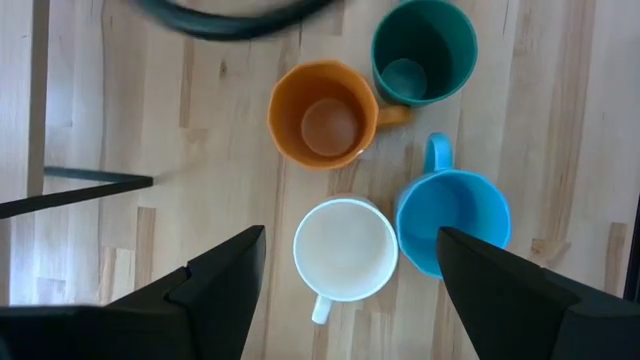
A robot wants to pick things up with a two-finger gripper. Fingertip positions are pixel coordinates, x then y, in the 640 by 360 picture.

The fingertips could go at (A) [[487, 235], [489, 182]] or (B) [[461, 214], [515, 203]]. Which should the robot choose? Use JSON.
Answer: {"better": "B", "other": "off_balance"}

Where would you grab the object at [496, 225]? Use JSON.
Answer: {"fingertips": [[364, 183], [395, 276]]}

